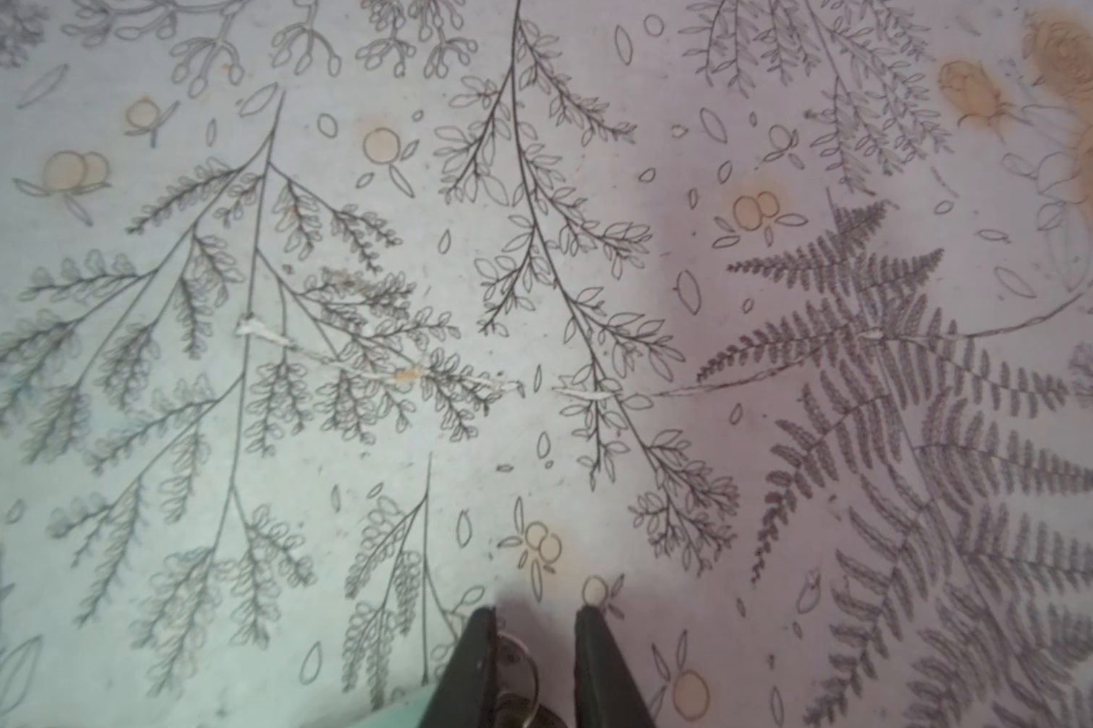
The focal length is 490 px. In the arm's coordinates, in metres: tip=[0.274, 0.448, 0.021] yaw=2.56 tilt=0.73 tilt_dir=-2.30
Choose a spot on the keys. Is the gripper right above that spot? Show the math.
Keys: at (524, 713)
Where the gripper would land: (525, 630)
Gap right in the picture: about 0.000 m
Gap up in the picture: about -0.014 m
Picture right, in the arm's axes = (cos(yaw), sin(yaw)) = (cos(2.56), sin(2.56)) = (-0.836, 0.549)
Picture up, in the arm's axes = (-sin(yaw), cos(yaw)) = (-0.549, -0.836)
Move = gap right * picture right + gap up * picture up = 0.000 * (-0.836, 0.549) + (-0.014) * (-0.549, -0.836) = (0.008, 0.012) m
New position = tip + move = (0.274, 0.448) + (0.008, 0.012) = (0.282, 0.460) m
Distance to move = sqrt(0.008^2 + 0.012^2) = 0.014 m
Lined up (within 0.02 m)? 0.014 < 0.02, so yes
